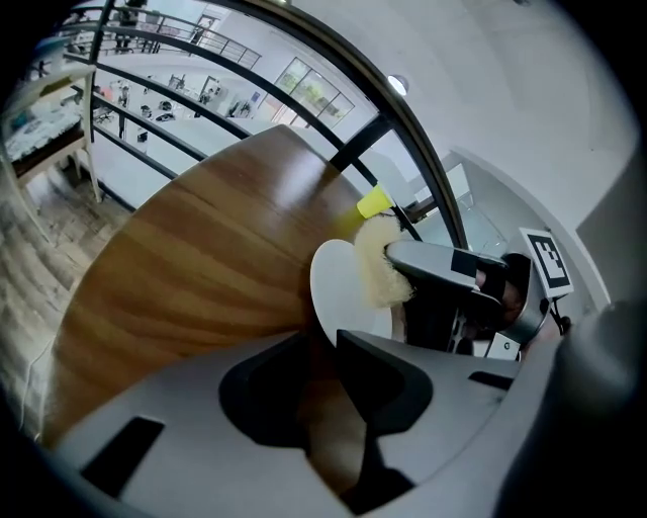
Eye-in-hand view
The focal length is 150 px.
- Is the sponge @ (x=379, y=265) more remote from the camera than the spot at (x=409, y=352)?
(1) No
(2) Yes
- 2
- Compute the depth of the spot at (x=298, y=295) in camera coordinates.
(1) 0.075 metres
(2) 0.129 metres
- 2
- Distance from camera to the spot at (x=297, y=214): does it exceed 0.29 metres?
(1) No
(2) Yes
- 1
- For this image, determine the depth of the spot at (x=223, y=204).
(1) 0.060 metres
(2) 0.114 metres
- 2
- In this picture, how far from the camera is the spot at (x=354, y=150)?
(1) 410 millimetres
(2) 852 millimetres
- 1
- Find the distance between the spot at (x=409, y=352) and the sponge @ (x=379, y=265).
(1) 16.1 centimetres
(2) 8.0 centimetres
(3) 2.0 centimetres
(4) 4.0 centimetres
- 2
